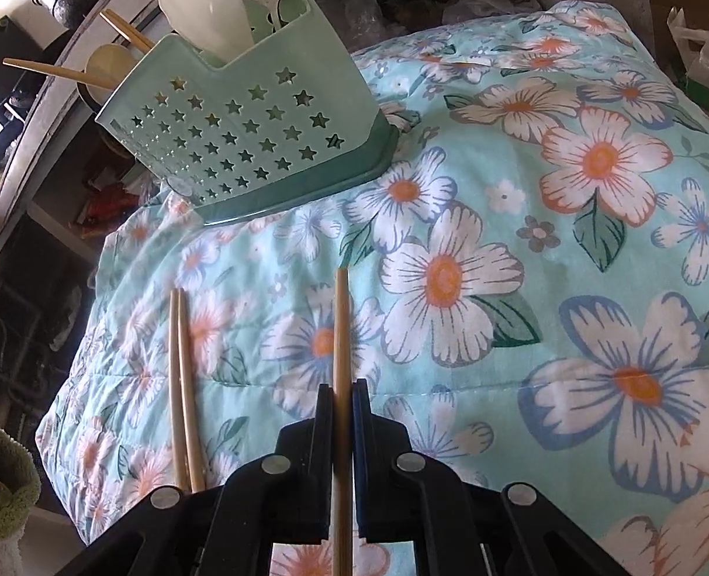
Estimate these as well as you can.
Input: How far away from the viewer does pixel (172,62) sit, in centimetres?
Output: 15.0cm, roughly.
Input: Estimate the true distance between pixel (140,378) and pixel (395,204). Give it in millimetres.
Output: Looks like 213mm.
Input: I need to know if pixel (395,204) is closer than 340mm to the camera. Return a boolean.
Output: true
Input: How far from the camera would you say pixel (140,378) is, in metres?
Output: Around 0.225m.
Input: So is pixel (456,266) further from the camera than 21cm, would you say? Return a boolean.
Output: false
